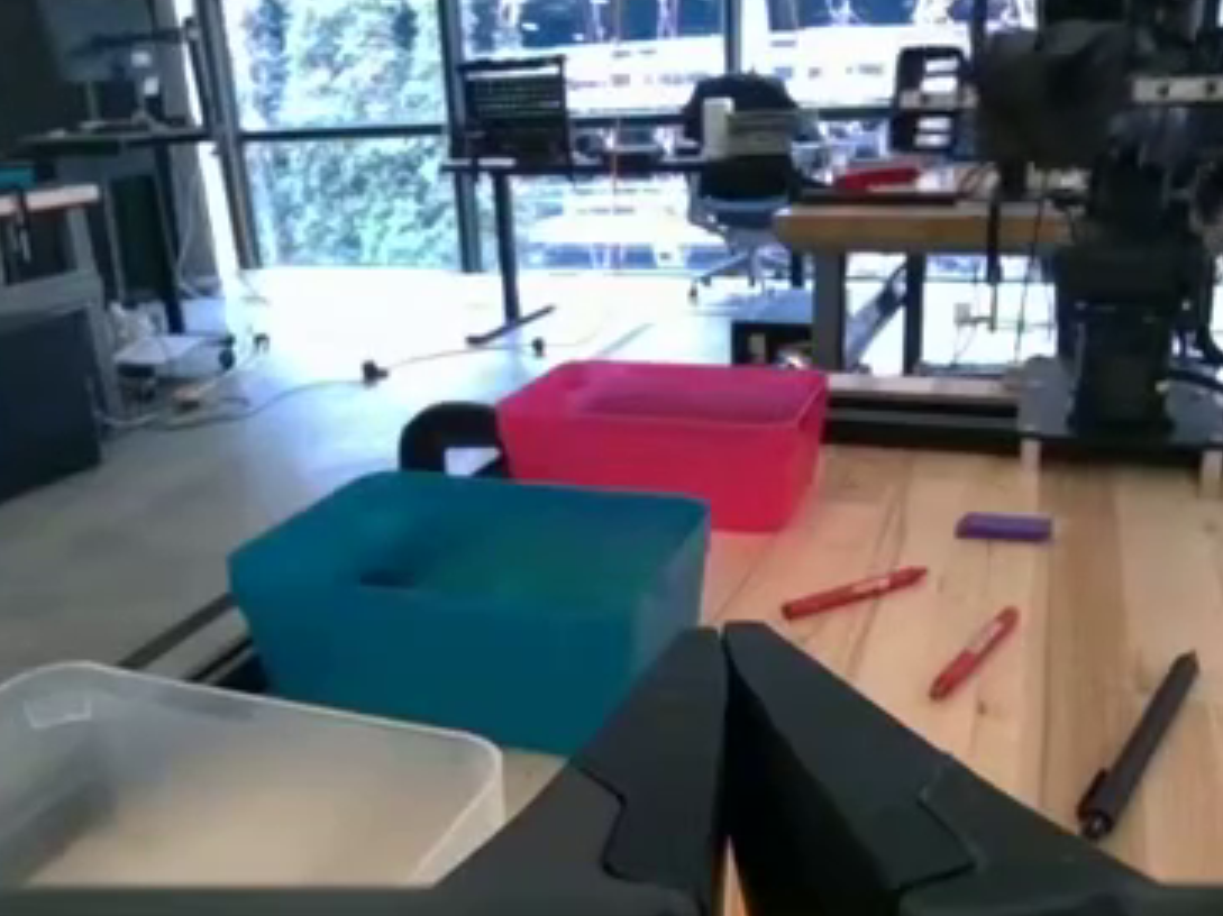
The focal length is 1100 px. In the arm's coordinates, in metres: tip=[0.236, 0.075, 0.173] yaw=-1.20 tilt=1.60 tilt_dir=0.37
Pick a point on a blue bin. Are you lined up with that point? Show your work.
Blue bin: at (463, 604)
Where the gripper would land if lowered straight down: below the picture
Gap right in the picture ≈ -0.073 m
Gap up in the picture ≈ 0.276 m
Picture right, in the arm's axes = (cos(yaw), sin(yaw)) = (cos(-1.20), sin(-1.20)) = (0.362, -0.932)
Picture up, in the arm's axes = (-sin(yaw), cos(yaw)) = (0.932, 0.362)
Move = gap right * picture right + gap up * picture up = -0.073 * (0.362, -0.932) + 0.276 * (0.932, 0.362) = (0.231, 0.168) m
New position = tip + move = (0.236, 0.075) + (0.231, 0.168) = (0.467, 0.243) m
Length of the move = sqrt(0.231^2 + 0.168^2) = 0.286 m
Lined up (within 0.02 m)? 0.286 >= 0.02, so no
